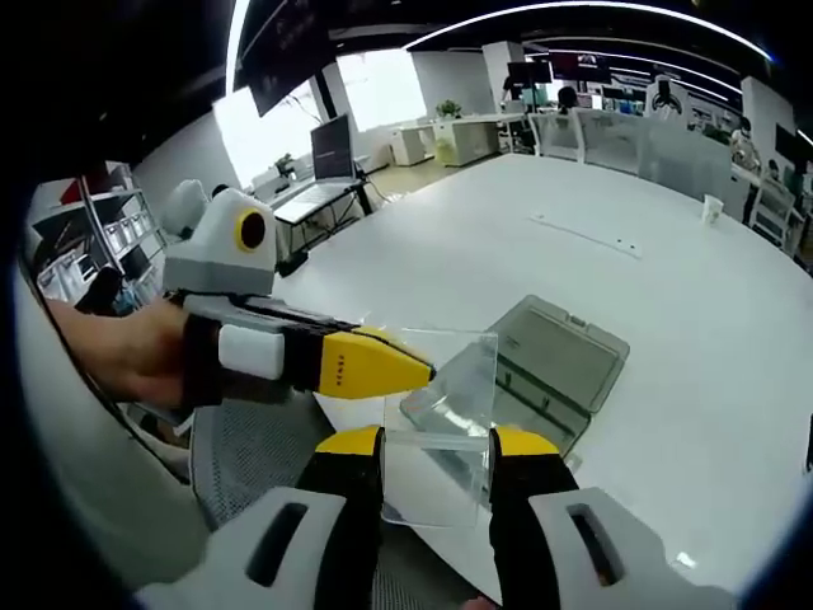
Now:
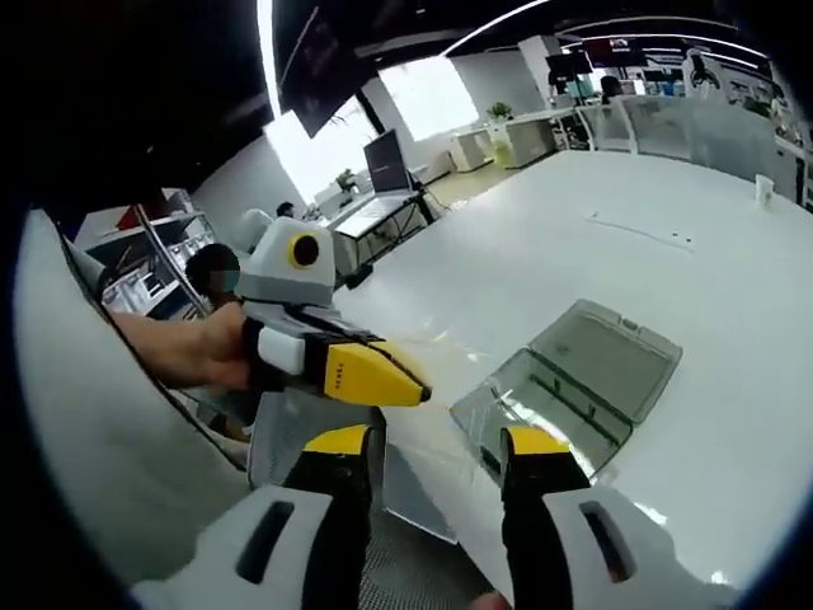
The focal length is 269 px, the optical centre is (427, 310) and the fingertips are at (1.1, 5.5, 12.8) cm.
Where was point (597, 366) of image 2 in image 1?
[548, 360]
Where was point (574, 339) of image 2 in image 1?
[524, 334]
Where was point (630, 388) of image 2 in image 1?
[582, 381]
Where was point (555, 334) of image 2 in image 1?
[505, 328]
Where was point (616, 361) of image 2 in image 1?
[566, 356]
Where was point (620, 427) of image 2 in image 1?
[576, 418]
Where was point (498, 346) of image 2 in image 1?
[443, 339]
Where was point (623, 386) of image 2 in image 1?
[574, 379]
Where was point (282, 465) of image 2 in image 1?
[225, 470]
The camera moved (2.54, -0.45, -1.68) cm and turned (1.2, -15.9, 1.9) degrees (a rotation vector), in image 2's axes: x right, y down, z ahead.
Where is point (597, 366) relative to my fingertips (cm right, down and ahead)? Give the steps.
Match in image 1: (548, 360)
Lens distortion: too large to triangulate
Estimated depth ≈ 25.5 cm
Right of the camera ≈ 19.2 cm
Down from the camera ≈ 6.4 cm
Offset = (right, down, depth) - fingertips = (19.2, 6.4, 25.5) - (1.1, 5.5, 12.8) = (18.1, 0.9, 12.7) cm
Between the fingers? no
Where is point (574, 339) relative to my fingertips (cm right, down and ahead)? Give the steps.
Match in image 1: (524, 334)
Lens distortion: too large to triangulate
Estimated depth ≈ 29.5 cm
Right of the camera ≈ 18.2 cm
Down from the camera ≈ 3.6 cm
Offset = (right, down, depth) - fingertips = (18.2, 3.6, 29.5) - (1.1, 5.5, 12.8) = (17.1, -1.9, 16.7) cm
Between the fingers? no
